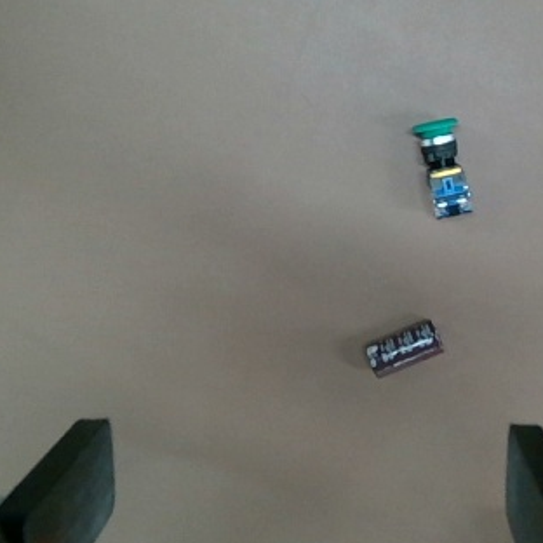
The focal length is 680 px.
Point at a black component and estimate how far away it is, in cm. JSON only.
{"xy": [402, 348], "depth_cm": 56.4}
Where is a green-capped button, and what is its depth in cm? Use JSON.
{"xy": [435, 141], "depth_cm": 54.1}
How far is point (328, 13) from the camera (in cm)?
56.1
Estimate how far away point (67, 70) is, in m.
0.570
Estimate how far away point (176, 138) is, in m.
0.574
